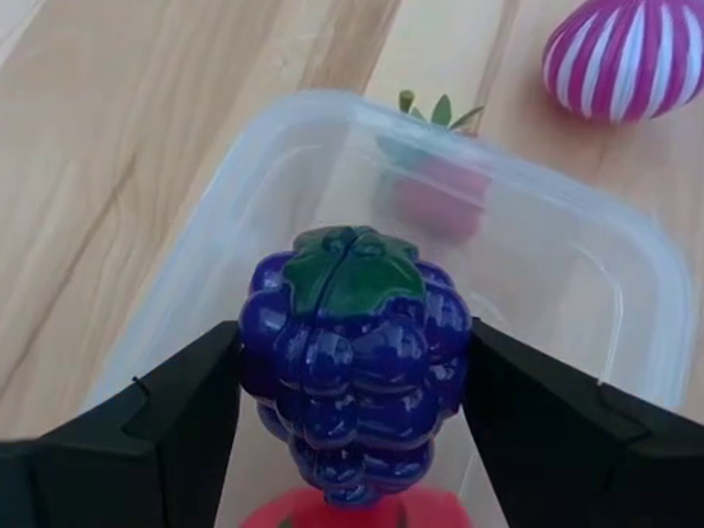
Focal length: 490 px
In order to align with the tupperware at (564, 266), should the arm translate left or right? right
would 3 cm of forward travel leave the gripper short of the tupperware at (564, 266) yes
